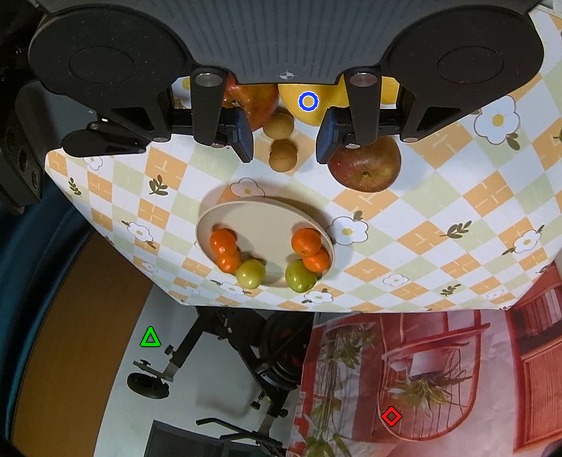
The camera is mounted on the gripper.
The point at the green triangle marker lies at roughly 122.6 centimetres from the camera.
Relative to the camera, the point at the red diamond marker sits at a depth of 68.2 centimetres.
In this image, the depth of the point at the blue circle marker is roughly 16.7 centimetres.
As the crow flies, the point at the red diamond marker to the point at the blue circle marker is 100.3 centimetres.
